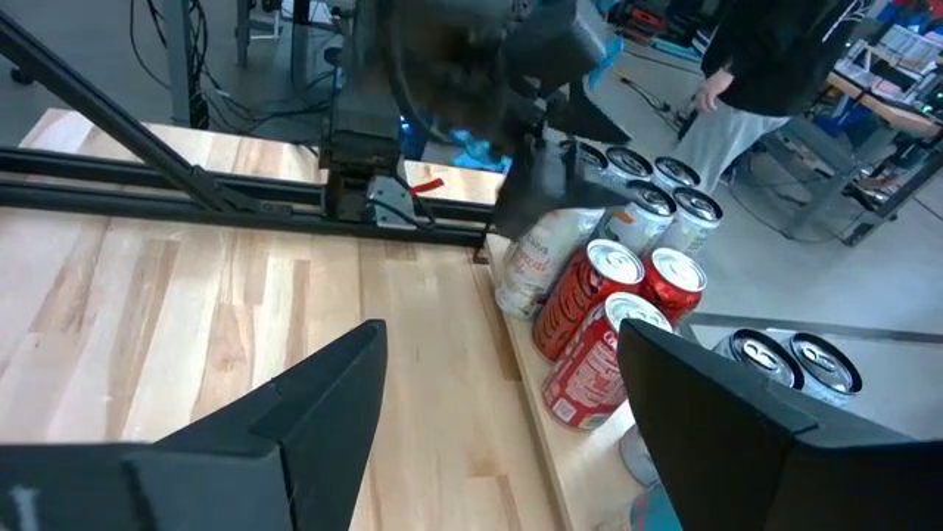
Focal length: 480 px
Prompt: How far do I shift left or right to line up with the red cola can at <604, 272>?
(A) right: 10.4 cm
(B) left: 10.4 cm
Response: A

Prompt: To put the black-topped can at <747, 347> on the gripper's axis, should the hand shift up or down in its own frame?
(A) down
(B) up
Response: A

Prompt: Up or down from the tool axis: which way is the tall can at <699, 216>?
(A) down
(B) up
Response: A

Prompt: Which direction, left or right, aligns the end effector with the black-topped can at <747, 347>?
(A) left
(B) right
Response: B

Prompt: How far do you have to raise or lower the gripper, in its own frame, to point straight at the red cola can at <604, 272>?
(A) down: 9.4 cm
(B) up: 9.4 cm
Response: A

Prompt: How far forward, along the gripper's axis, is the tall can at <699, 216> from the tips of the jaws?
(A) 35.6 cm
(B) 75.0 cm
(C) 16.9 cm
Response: A

